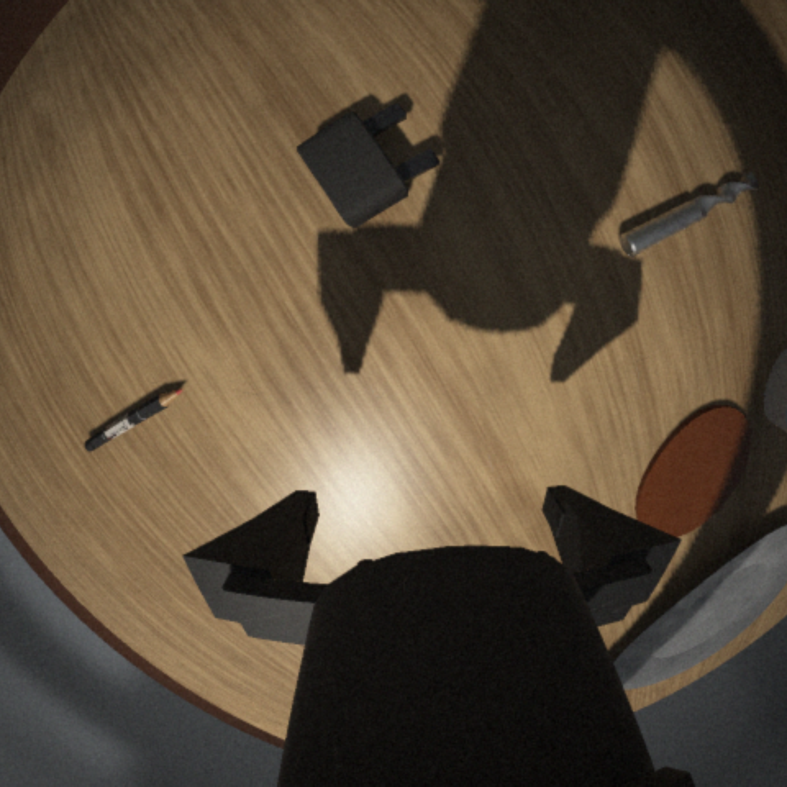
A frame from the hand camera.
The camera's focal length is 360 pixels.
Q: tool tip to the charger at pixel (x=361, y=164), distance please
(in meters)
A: 0.116 m
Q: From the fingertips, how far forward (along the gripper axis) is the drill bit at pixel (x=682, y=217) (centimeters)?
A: 2.7 cm
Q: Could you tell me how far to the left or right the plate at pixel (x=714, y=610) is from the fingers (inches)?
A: right 12.1 in
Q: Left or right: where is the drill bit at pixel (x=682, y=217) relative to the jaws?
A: right
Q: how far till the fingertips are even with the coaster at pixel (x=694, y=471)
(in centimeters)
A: 3.4 cm
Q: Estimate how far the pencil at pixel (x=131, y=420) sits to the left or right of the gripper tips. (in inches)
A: left 6.1 in
